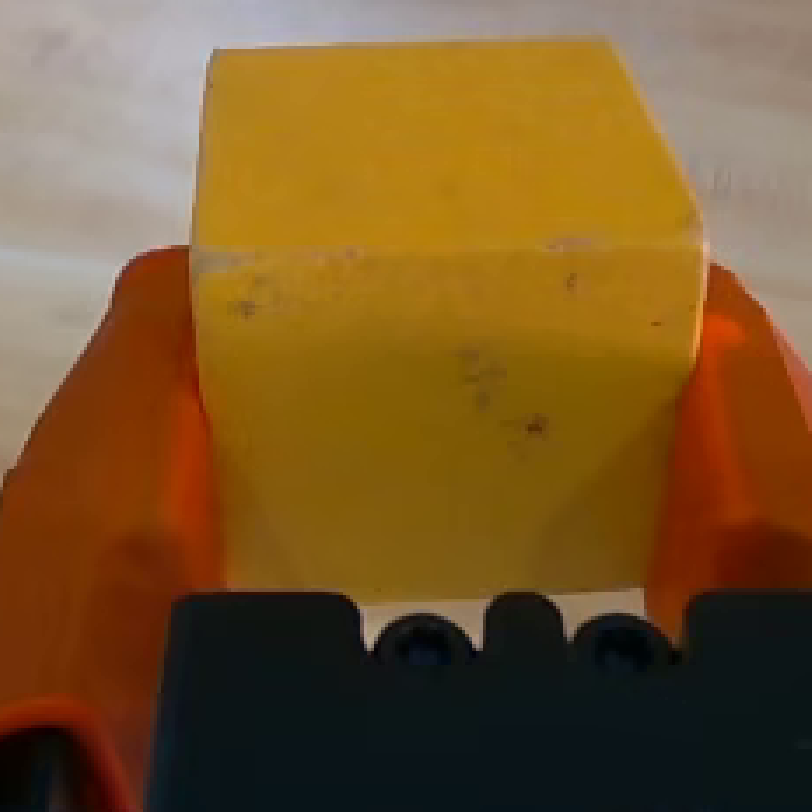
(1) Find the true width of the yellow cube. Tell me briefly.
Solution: It's about 4.4 centimeters across.
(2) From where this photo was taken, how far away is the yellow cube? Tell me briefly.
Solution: 11.7 centimeters, roughly.
